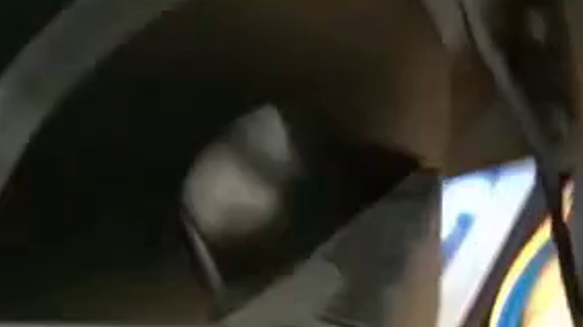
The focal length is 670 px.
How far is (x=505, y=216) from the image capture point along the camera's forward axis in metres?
0.56

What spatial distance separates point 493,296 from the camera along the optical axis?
48.8 cm

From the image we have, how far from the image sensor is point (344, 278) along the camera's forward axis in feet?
0.23

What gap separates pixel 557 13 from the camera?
112mm

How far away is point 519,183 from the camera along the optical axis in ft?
1.92

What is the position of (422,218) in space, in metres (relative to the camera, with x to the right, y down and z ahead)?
(0.017, 0.007, 0.084)

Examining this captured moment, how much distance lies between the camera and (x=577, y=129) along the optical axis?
12.8cm

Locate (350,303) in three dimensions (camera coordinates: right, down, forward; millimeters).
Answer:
(6, 13, 65)

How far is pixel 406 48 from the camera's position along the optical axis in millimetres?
119

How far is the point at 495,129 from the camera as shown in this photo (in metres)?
0.13
